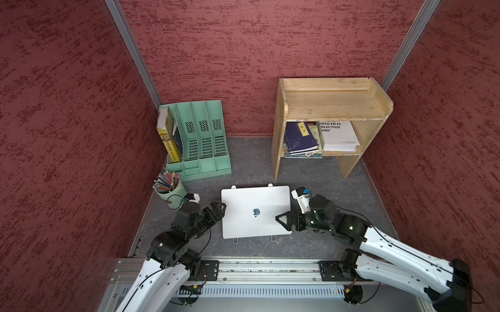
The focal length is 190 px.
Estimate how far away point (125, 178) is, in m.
0.814
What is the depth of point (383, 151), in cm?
99.8
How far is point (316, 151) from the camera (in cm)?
86.3
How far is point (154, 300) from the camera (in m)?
0.542
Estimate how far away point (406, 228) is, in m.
0.847
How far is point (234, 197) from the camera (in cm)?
84.0
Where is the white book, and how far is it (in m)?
(336, 135), 0.894 m
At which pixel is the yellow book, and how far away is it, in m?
(162, 122), 0.913 m
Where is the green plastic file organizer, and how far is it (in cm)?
(199, 127), 116.5 cm
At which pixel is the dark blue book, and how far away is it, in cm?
(299, 139), 88.8 cm
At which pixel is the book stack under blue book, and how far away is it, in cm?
(318, 154), 86.3 cm
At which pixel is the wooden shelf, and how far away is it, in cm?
(367, 105), 75.8 cm
